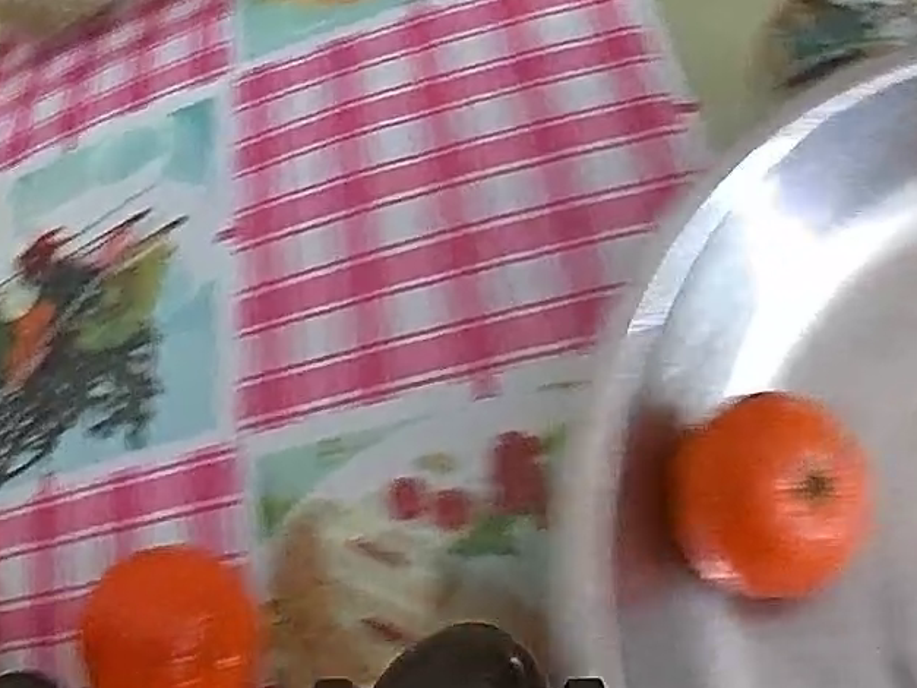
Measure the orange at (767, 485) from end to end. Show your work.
Physical size ~ 3.7 cm
Edges: (767, 391), (767, 599)
Apparent size = 599 - 391 = 208 px
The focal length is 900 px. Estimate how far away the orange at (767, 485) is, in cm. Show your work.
Depth = focal length * physical size / apparent size = 900 * 3.7 / 208 = 16.0 cm
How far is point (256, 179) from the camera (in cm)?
24.1
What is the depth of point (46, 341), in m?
0.25
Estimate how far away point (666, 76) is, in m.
0.21
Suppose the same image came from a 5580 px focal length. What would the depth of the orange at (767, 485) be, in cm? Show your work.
Depth = focal length * physical size / apparent size = 5580 * 3.7 / 208 = 99.3 cm
